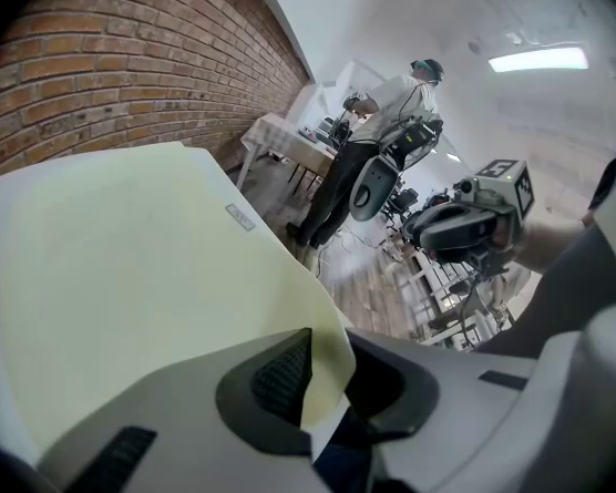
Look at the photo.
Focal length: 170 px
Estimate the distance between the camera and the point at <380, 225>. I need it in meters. roughly 3.34 meters
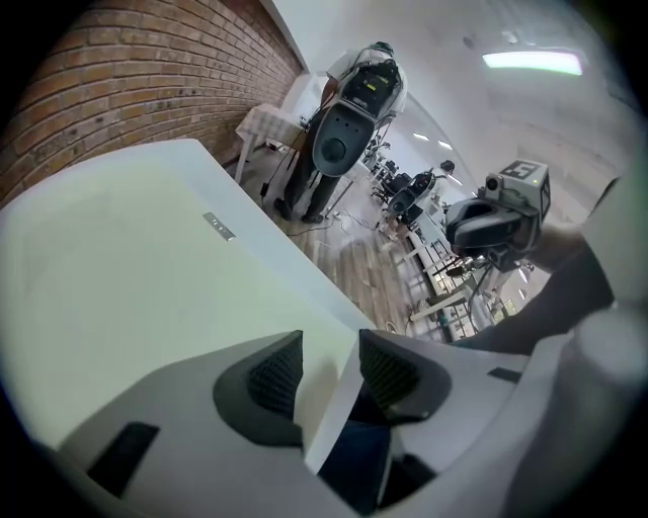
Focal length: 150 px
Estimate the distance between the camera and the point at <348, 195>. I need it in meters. roughly 2.80 meters
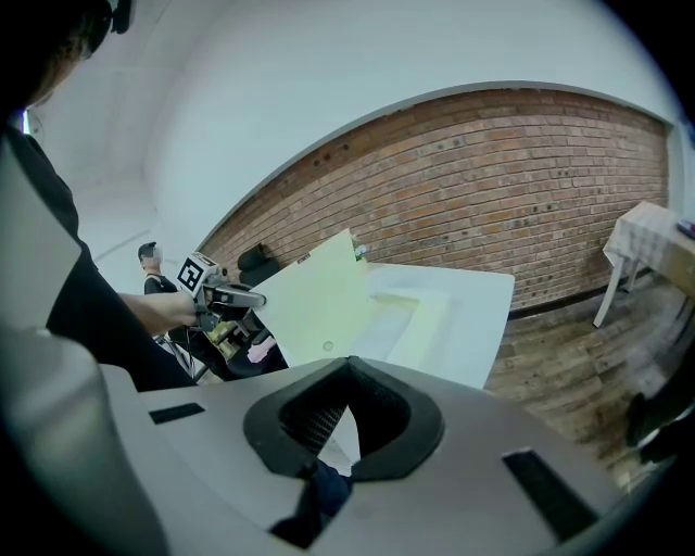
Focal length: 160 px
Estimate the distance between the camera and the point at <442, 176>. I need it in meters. roughly 0.69 meters
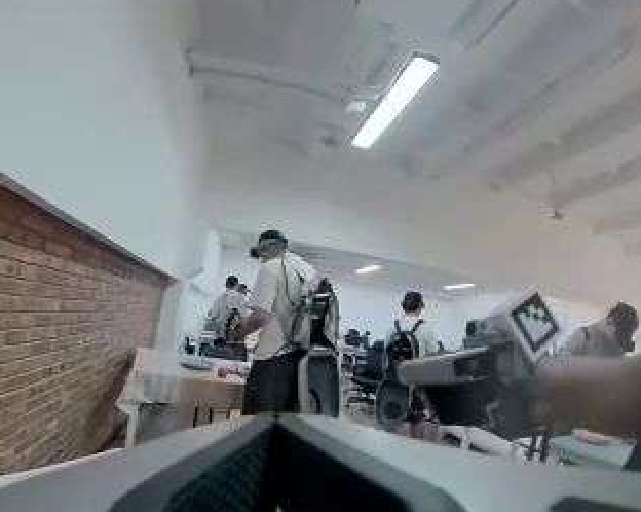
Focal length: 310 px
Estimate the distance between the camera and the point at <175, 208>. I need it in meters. roughly 2.39 meters
